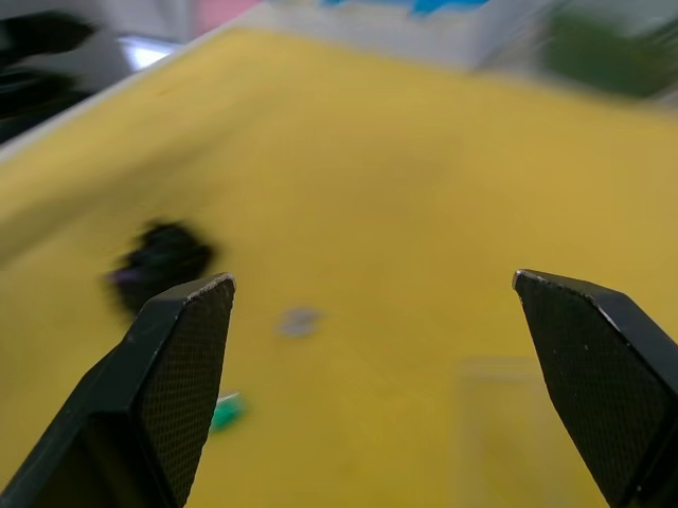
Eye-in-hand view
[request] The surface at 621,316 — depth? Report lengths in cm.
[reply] around 7 cm
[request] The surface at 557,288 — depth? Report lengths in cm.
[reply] around 8 cm
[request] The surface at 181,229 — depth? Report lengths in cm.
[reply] around 29 cm
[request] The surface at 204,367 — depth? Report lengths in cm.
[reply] around 8 cm
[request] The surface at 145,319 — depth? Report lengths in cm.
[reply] around 7 cm
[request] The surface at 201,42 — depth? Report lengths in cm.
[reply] around 62 cm
